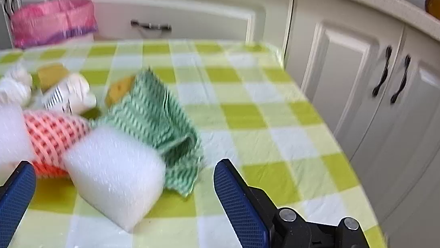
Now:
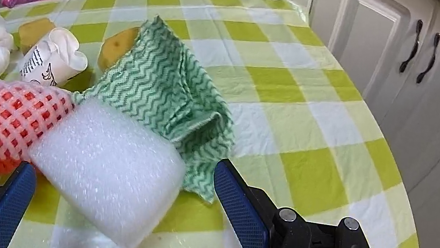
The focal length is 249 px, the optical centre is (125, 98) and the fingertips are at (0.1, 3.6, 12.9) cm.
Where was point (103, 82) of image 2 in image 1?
[109, 114]
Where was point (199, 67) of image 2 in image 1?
[177, 105]
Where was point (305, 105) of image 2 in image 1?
[267, 130]
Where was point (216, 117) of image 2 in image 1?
[188, 138]
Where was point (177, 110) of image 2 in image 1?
[162, 134]
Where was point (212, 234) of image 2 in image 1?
[188, 219]
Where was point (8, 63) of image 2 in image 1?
[29, 98]
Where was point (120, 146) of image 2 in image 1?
[123, 151]
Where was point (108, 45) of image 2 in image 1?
[113, 88]
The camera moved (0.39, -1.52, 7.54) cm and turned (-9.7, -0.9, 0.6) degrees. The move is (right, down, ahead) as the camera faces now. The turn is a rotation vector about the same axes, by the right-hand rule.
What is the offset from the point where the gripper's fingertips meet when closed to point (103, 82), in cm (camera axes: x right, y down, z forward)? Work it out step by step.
Match in image 1: (109, 114)
Lens distortion: too large to triangulate
Depth by eye ≈ 18.2 cm
Right of the camera = (x − centre x) × depth / focal length = (103 − 125) × 18.2 / 249 = -1.6 cm
Down from the camera = (y − centre y) × depth / focal length = (82 − 98) × 18.2 / 249 = -1.2 cm
From the fingertips = (right, down, depth) − fingertips = (-1.6, -1.2, 18.2) − (0.1, 3.6, 12.9) = (-1.7, -4.8, 5.3) cm
Between the fingers? no
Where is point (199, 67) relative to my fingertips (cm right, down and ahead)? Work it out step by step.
Match in image 1: (177, 105)
Lens distortion: too large to triangulate
Depth by eye ≈ 16.9 cm
Right of the camera ≈ 5.2 cm
Down from the camera ≈ -2.2 cm
From the fingertips = (right, down, depth) − fingertips = (5.2, -2.2, 16.9) − (0.1, 3.6, 12.9) = (5.1, -5.8, 4.0) cm
Between the fingers? no
